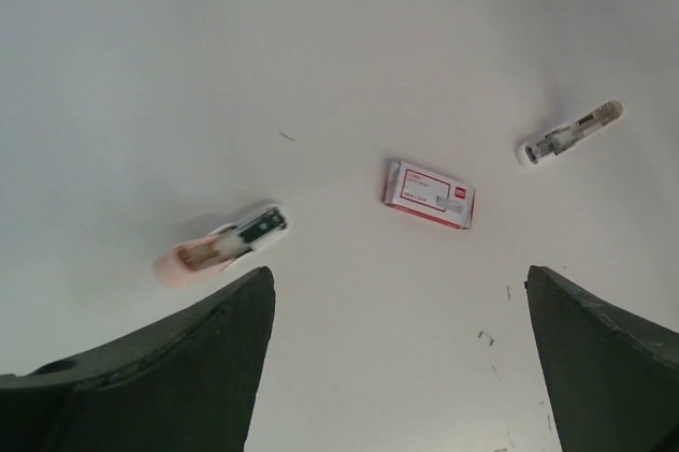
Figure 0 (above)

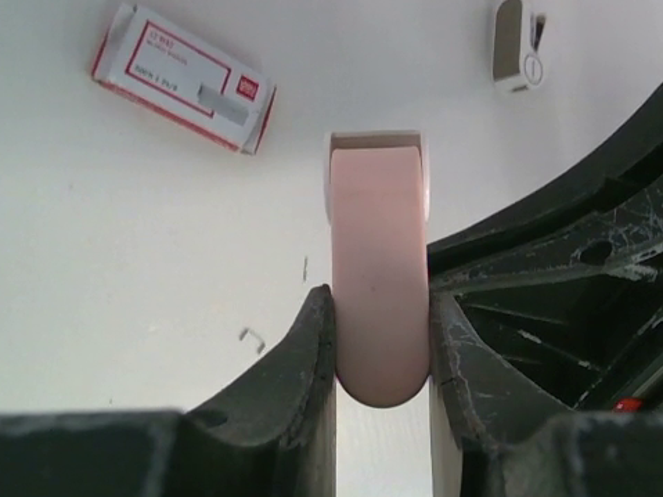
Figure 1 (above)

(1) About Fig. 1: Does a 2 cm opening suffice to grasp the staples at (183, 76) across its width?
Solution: No
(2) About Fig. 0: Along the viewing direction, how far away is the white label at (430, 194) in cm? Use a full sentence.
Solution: The z-distance from the camera to the white label at (430, 194) is 39 cm.
